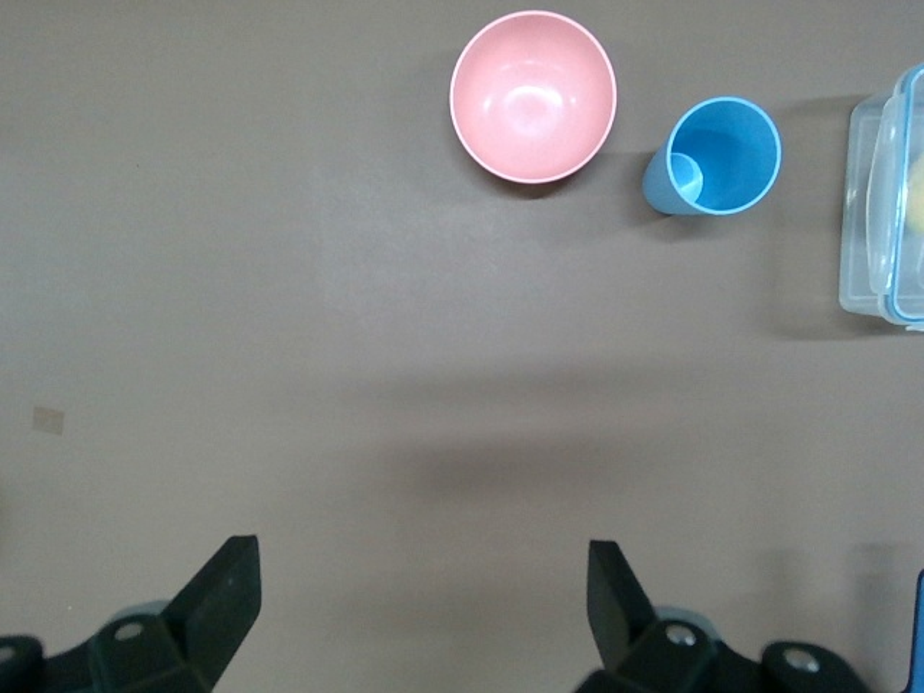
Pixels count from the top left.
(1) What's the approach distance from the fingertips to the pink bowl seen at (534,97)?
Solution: 35.3 cm.
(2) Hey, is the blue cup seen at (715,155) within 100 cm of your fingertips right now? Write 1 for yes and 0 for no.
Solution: 1
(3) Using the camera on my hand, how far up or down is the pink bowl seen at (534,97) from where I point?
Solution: Up by 24.1 cm.
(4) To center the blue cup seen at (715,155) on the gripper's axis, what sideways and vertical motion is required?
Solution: Right by 22.6 cm; up by 18.7 cm.
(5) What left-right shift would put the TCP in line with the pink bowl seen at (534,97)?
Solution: Right by 7.5 cm.
